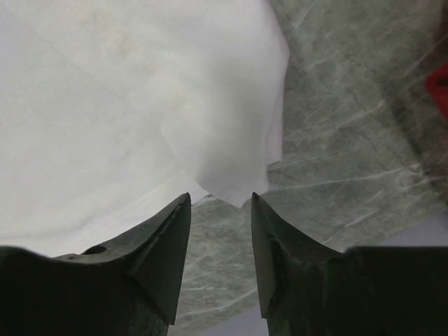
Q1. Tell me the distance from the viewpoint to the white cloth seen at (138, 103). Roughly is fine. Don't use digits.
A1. six inches

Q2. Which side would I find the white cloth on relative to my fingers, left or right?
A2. left

